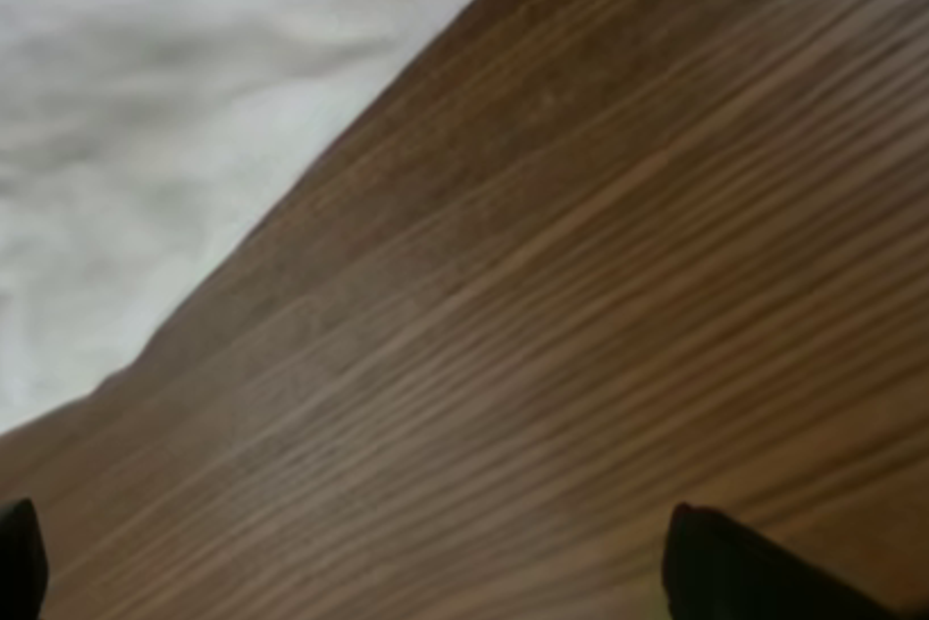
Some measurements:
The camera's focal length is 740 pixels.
- left or right from the fingertips to the white fabric at pixel (17, 64): left
- the white fabric at pixel (17, 64) height off gripper centerline, wrist view: up by 46 mm
- forward distance from the gripper tips along the gripper's axis to the white fabric at pixel (17, 64): 84 mm
